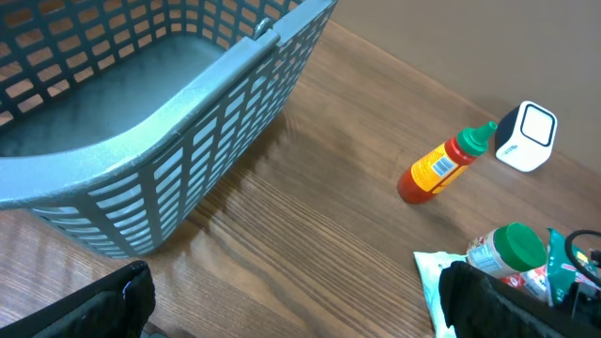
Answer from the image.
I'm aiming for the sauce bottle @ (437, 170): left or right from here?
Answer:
Right, as far as I can tell.
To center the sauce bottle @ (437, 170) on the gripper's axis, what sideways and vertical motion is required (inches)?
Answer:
It's 7.8 in to the right and 4.9 in down in the gripper's frame.
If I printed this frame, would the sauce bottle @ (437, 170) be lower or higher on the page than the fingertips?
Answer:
The sauce bottle @ (437, 170) is higher in the frame.
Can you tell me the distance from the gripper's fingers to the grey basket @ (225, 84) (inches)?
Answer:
The grey basket @ (225, 84) is 4.1 in away.
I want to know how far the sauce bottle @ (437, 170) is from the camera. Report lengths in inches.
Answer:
It's about 17.6 in away.
